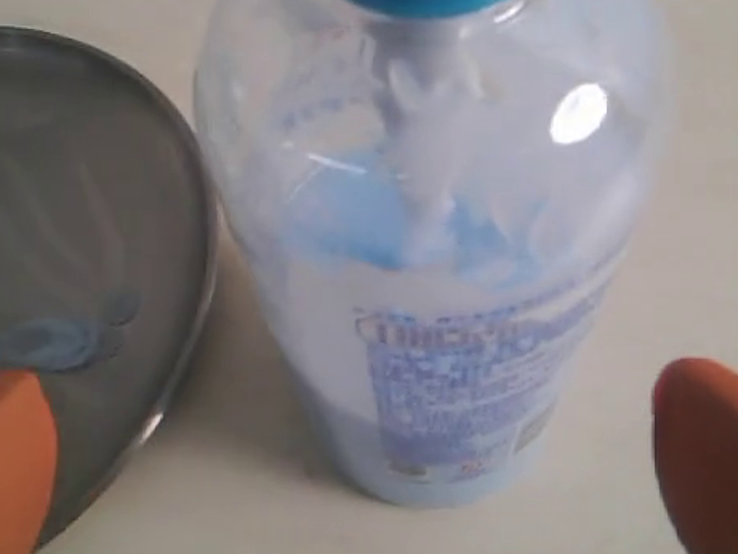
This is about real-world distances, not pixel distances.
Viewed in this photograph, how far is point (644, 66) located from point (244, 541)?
0.260m

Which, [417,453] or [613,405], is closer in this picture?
[417,453]

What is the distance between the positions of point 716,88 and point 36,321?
0.302 meters

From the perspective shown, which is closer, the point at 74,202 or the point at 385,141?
the point at 385,141

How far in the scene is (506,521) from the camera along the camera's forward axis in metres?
0.108

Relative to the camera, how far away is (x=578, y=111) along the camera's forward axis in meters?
0.124

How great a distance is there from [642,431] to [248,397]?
138mm

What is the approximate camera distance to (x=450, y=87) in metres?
0.116

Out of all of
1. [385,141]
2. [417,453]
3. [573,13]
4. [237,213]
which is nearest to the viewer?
[385,141]

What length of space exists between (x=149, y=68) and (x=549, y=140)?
0.970 ft

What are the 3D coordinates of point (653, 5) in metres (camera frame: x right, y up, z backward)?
(0.135, 0.129, -0.372)

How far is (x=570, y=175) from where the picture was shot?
0.125 meters

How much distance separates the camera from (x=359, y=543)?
268 millimetres

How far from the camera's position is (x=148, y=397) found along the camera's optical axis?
290mm

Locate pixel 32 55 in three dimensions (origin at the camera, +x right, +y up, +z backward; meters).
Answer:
(-0.161, 0.106, -0.368)

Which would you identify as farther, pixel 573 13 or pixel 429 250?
pixel 573 13

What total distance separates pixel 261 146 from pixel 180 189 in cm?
21.2

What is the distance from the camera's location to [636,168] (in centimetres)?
32.5

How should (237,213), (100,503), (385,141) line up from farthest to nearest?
(237,213) → (385,141) → (100,503)

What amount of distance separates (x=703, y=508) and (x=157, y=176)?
0.915ft

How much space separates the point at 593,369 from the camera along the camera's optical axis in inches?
11.43

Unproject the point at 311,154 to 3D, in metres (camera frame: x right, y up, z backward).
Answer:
(-0.009, 0.020, -0.126)

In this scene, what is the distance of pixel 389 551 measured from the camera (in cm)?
26.6
